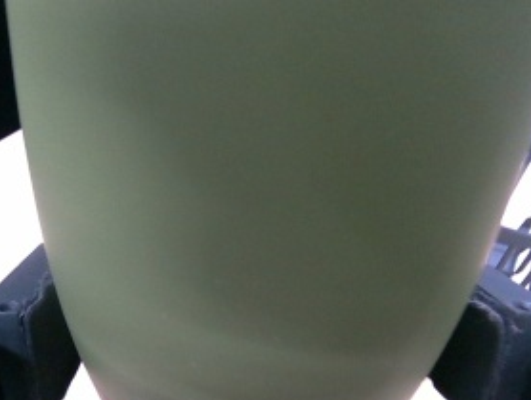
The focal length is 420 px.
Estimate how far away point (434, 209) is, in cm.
4.5
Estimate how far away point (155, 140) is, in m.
0.04
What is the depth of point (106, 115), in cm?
4.4
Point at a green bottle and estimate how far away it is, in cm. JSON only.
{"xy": [281, 192], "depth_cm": 4.3}
